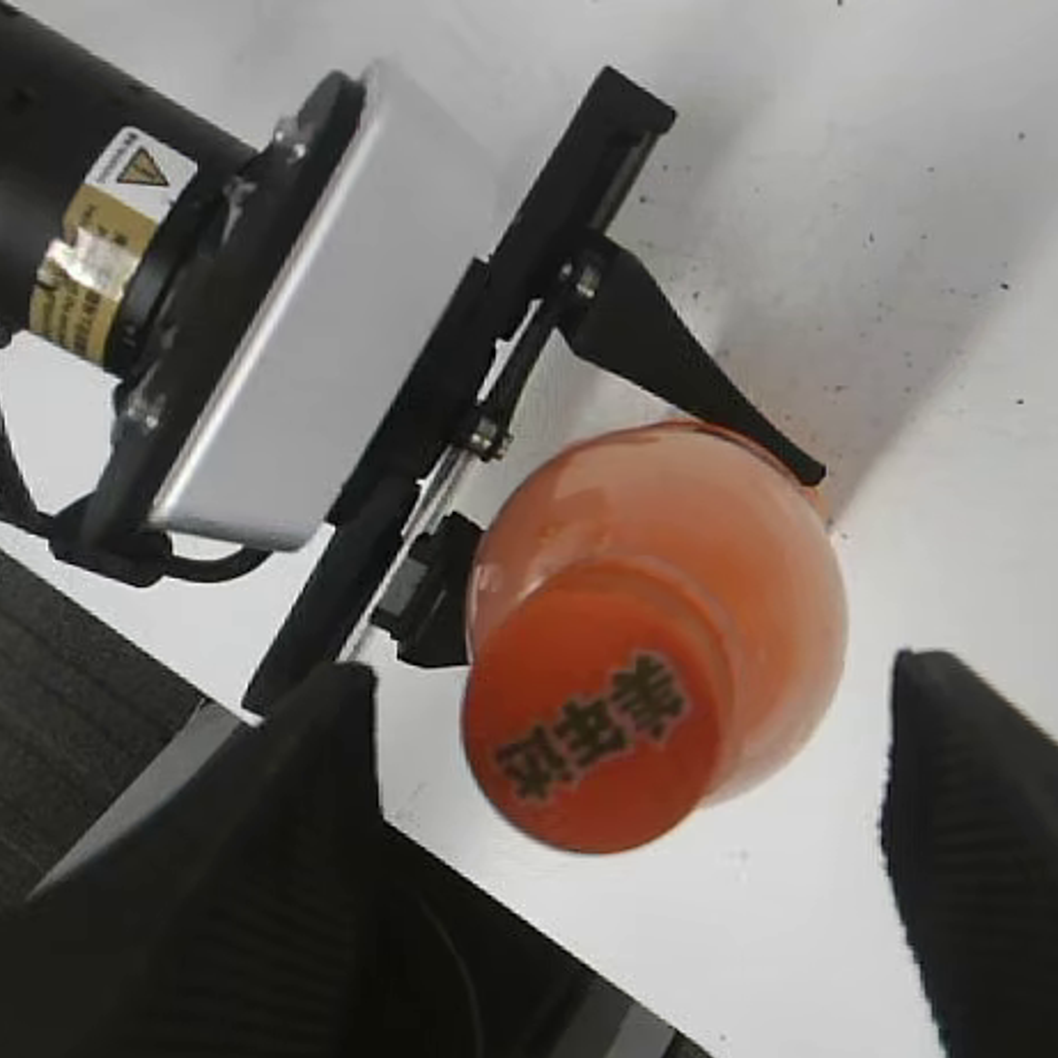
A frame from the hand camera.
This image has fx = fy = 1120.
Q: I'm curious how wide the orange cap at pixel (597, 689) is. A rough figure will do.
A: ~3 cm
